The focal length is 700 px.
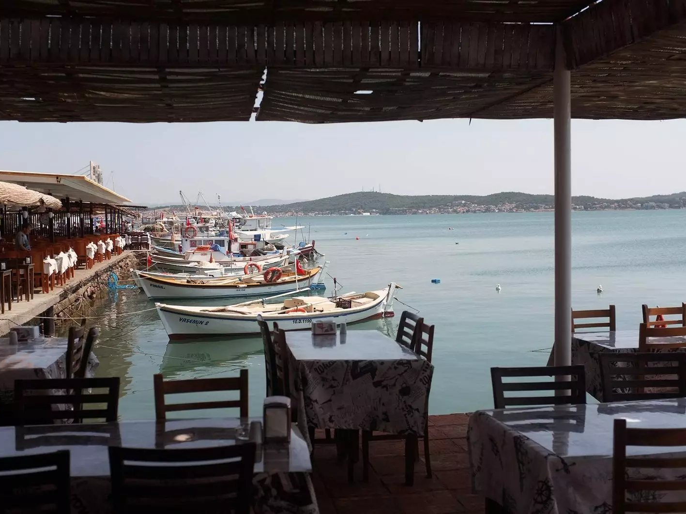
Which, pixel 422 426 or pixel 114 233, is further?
pixel 114 233

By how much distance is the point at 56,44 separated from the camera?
3.84 m

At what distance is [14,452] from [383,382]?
2.27 metres

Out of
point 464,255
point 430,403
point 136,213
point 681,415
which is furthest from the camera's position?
point 136,213

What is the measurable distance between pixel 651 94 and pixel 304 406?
3.34m

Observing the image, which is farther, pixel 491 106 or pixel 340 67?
pixel 491 106

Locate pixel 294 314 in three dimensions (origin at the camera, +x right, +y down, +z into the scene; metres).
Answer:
(-1.01, 1.17, 14.26)

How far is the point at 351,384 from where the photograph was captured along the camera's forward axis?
4318mm

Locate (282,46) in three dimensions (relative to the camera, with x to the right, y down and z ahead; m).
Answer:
(-0.35, -1.23, 4.06)

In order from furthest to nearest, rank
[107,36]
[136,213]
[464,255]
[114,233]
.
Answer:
1. [136,213]
2. [464,255]
3. [114,233]
4. [107,36]

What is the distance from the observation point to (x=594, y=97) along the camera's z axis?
204 inches

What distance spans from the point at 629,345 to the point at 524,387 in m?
2.07

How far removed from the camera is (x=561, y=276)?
15.3ft

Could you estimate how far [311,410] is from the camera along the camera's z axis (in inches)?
169

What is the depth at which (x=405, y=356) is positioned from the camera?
447 cm

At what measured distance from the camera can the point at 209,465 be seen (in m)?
2.16

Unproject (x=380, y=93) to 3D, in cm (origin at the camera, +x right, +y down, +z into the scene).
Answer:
(26, -114, 482)

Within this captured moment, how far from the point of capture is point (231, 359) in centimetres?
1499

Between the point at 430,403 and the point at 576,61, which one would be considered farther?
the point at 430,403

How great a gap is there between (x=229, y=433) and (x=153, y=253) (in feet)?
112

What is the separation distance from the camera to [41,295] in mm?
14091

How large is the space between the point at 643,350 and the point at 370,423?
2174 millimetres

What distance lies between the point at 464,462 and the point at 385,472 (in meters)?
0.54
